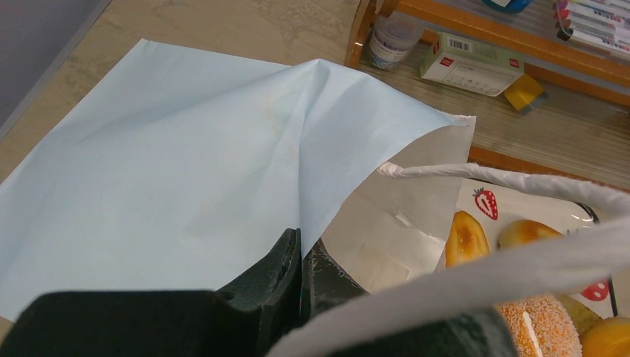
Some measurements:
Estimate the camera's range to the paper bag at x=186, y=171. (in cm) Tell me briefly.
Somewhere near 24.3 cm.
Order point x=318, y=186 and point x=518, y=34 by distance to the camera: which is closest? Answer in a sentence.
It looks like point x=318, y=186 is nearer.
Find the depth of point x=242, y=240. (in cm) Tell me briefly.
Estimated at 23.0 cm.
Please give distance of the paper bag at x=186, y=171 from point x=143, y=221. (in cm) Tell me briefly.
Looks like 5.1 cm.
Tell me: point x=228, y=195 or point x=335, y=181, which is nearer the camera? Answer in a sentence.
Point x=335, y=181 is closest.
